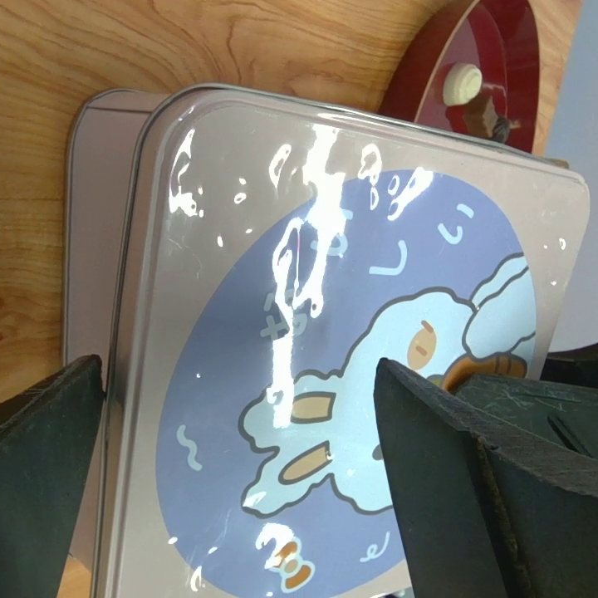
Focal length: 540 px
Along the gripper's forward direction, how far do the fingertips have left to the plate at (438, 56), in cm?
About 21.6 cm.
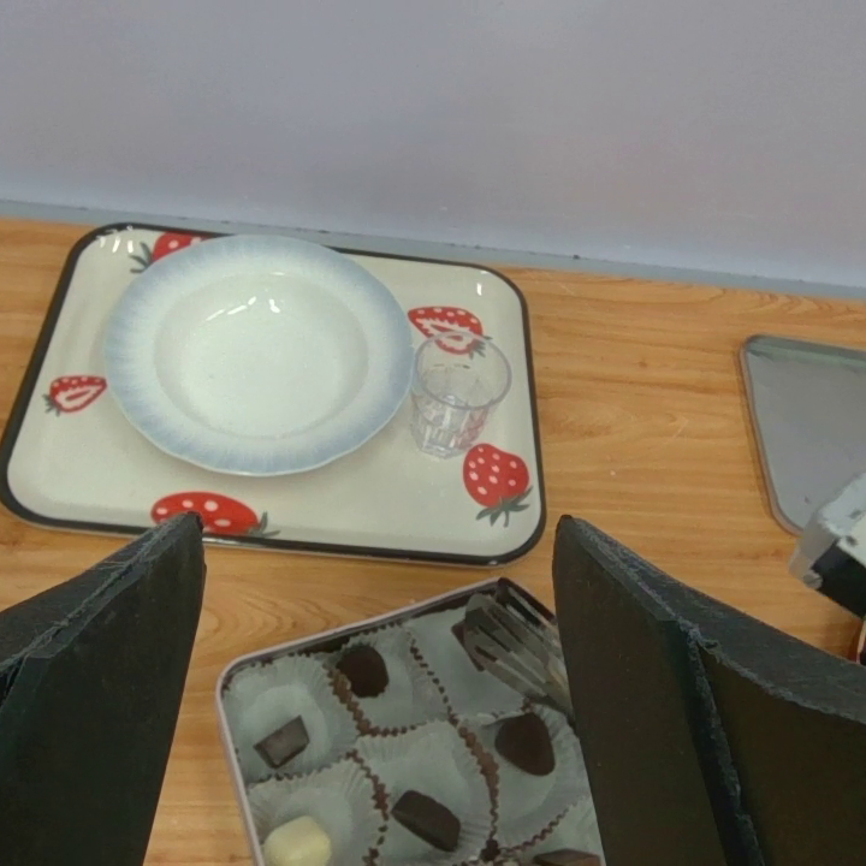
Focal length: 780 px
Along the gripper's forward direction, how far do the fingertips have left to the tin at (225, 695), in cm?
About 8.3 cm.
